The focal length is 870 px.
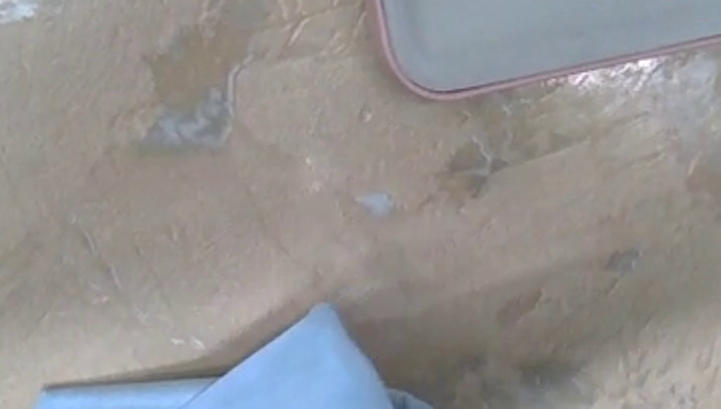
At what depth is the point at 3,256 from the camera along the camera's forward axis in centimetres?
20.2

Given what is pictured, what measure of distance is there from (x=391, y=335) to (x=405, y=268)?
19mm

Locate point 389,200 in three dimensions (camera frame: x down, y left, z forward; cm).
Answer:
(-0.1, -0.7, 21.4)

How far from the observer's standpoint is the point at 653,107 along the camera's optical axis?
0.218 m

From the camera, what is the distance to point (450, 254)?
0.723ft

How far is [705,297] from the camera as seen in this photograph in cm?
23.7

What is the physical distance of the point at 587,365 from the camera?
23.7cm

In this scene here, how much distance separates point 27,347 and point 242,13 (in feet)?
0.313

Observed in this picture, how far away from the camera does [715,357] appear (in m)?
0.244

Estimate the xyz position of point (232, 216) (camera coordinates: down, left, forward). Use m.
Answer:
(0.003, 0.030, 0.208)

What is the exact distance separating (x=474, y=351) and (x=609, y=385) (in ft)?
0.141

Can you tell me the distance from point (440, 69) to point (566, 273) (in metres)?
0.065

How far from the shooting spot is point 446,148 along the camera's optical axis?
21.2 centimetres

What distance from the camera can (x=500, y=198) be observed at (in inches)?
8.60

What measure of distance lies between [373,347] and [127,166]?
0.077 m

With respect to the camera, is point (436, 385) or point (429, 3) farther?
point (436, 385)

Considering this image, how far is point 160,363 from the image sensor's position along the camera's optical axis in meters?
0.216

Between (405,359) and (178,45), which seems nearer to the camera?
(178,45)

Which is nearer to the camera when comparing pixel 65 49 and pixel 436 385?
pixel 65 49

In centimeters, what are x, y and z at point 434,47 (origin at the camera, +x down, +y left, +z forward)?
(-3.5, -1.7, 20.3)

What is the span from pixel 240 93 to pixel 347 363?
0.069 metres
